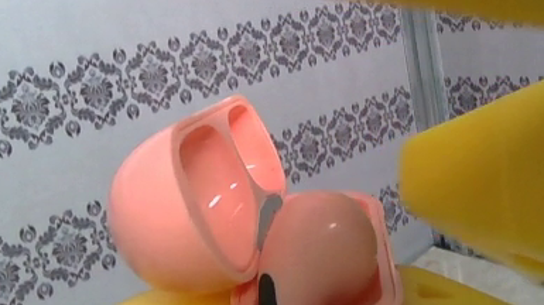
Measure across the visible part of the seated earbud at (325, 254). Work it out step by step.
Actual size ≈ 1.5 cm
Opposite edges: (260, 254), (376, 254)
Apparent size = 376 - 260 = 116 px
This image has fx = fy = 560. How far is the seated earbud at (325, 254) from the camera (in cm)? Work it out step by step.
Distance from the camera = focal length · actual size / apparent size = 560 · 1.5 / 116 = 7.2 cm
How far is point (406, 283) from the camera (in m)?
0.08
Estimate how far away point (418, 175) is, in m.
0.11
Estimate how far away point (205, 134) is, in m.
0.08
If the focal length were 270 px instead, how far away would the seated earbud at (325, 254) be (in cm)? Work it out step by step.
Distance from the camera = focal length · actual size / apparent size = 270 · 1.5 / 116 = 3.5 cm
